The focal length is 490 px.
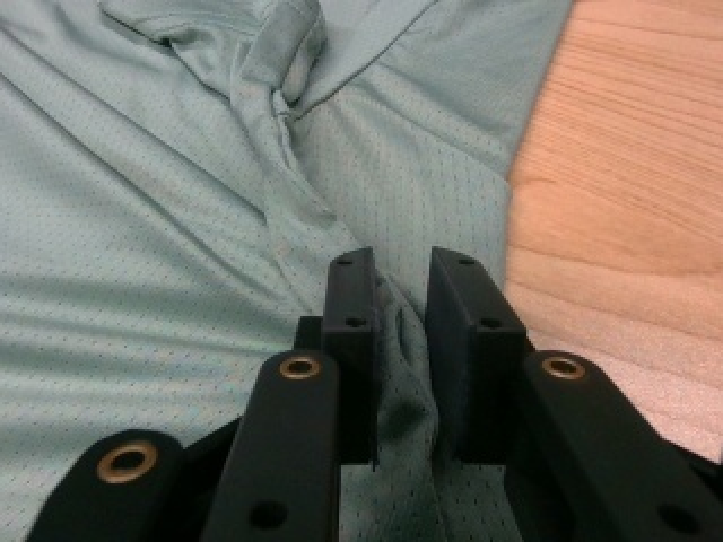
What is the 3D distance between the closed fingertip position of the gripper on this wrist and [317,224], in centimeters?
2.4

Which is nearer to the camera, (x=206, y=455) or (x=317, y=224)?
(x=206, y=455)

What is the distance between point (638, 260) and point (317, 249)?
80 mm

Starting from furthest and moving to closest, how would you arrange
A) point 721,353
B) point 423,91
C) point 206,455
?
point 423,91 > point 721,353 > point 206,455

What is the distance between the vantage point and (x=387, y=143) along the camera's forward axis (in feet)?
0.460

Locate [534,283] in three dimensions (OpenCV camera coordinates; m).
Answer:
(0.043, 0.003, 0.122)

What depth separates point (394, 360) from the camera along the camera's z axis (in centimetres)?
9.4

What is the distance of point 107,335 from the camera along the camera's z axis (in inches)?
4.08

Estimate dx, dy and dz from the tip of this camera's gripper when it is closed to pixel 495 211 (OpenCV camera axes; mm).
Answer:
(26, -21, 7)

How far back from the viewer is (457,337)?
7.8 cm

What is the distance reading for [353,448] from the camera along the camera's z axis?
0.254 feet

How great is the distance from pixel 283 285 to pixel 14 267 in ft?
0.228

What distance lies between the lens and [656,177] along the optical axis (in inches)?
5.44

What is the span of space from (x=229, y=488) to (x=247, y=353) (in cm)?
4.9

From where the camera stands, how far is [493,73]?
0.163 m

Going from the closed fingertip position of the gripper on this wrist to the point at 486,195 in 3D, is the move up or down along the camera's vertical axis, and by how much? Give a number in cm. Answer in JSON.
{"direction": "up", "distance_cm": 2.5}

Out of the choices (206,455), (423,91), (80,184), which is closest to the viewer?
(206,455)

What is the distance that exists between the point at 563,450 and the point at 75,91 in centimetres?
18.4

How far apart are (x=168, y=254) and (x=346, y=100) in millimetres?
77

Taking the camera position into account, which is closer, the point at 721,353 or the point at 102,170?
the point at 721,353

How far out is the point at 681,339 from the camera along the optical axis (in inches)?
4.42

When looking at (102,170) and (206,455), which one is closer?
(206,455)

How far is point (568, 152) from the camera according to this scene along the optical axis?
144 mm

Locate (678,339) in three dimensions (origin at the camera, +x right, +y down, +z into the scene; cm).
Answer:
(7.2, 1.6, 11.2)

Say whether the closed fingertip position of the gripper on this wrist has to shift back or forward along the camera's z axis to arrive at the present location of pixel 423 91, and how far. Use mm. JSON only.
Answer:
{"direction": "forward", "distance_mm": 46}

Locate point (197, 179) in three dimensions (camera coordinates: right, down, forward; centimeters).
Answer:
(-4.5, -2.5, 13.3)
